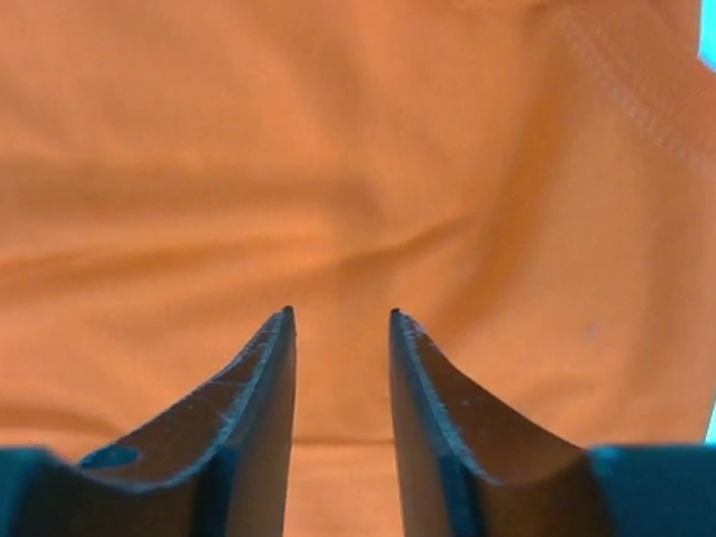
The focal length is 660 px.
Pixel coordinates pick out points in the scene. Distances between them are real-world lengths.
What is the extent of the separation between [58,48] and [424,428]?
0.508 ft

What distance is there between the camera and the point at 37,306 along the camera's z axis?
196 mm

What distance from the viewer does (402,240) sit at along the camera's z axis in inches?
7.73

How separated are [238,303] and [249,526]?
11.9 cm

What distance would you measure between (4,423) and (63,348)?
0.102 ft

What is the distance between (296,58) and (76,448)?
136 mm

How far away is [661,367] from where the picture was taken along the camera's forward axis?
20.9 centimetres

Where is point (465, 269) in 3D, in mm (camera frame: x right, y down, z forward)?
(32, 0, 199)

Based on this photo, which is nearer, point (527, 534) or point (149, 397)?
point (527, 534)

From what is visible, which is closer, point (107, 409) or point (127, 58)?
point (127, 58)

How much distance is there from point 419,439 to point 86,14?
0.152m

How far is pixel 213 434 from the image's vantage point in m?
0.083

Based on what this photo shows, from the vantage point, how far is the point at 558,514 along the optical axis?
0.043 metres

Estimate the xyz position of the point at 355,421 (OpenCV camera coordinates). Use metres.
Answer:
(-0.001, 0.047, 0.209)

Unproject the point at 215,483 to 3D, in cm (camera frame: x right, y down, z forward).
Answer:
(-1.4, 2.1, 6.4)

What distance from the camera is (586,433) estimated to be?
21.3 cm

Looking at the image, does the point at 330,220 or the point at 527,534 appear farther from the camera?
the point at 330,220

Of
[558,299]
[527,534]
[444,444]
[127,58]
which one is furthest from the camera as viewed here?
[558,299]

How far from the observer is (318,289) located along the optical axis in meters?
0.199

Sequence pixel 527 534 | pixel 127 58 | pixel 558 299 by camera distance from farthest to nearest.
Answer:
pixel 558 299 > pixel 127 58 > pixel 527 534

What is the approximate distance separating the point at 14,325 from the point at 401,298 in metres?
0.117

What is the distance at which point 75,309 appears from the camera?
0.197 metres

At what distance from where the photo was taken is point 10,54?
0.590 ft
